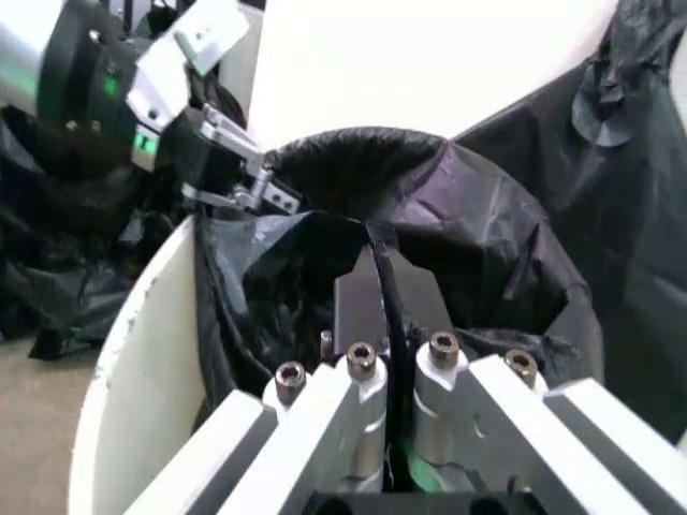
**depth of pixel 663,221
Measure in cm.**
Close to 30.6 centimeters.

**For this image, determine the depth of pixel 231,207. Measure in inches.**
Approximately 9.4 inches.

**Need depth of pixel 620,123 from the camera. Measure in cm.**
31.9 centimeters, roughly.

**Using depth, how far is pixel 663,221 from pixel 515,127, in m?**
It comes to 0.148 meters.

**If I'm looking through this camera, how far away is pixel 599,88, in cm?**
Close to 32.6 centimeters.

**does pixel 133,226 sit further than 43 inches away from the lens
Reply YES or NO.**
NO

